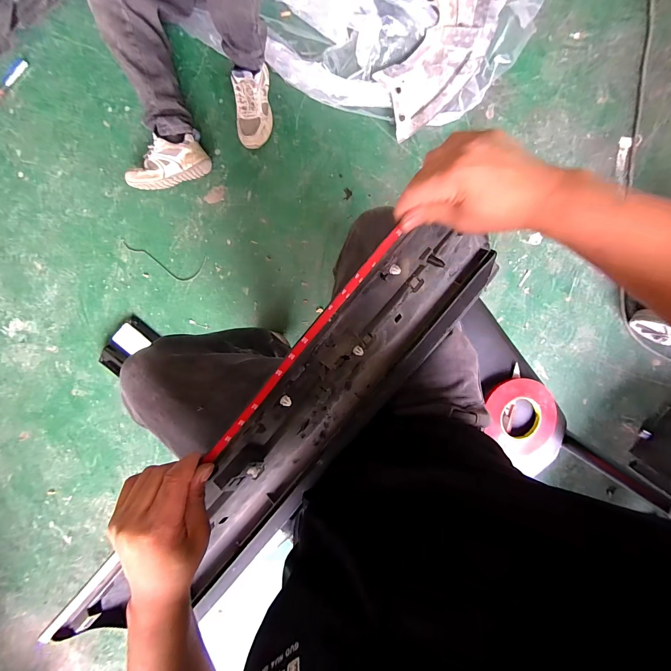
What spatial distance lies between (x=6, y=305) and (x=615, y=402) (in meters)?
2.158

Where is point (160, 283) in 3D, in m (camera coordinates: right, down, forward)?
(-0.621, -0.184, 1.121)

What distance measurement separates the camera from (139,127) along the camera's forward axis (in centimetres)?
106.1

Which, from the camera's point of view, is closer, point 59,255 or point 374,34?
point 374,34

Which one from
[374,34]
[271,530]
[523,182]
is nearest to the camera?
[523,182]

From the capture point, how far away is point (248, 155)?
1.037 m

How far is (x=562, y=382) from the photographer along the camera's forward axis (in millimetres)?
1031

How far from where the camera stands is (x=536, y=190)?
10.75 inches

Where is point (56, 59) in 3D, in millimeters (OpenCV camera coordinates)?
(-924, -914, 1048)

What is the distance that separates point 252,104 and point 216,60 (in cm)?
27.1

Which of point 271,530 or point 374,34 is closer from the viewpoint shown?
point 271,530

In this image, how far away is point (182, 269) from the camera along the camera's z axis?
1108 mm

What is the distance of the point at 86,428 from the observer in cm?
118.0

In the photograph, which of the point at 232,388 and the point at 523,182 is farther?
the point at 232,388

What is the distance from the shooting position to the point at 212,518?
0.421m

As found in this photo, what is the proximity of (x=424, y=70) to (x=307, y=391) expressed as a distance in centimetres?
106.4

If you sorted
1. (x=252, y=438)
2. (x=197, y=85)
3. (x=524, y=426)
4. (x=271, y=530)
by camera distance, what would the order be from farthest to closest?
1. (x=197, y=85)
2. (x=524, y=426)
3. (x=271, y=530)
4. (x=252, y=438)

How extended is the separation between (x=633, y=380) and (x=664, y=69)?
92.9 centimetres

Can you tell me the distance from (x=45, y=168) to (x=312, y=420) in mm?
1376

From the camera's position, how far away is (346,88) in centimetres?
94.9

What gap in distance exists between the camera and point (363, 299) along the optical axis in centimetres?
38.8

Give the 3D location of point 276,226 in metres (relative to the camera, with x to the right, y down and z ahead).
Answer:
(-0.199, -0.366, 1.058)

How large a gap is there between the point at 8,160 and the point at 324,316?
4.916 ft
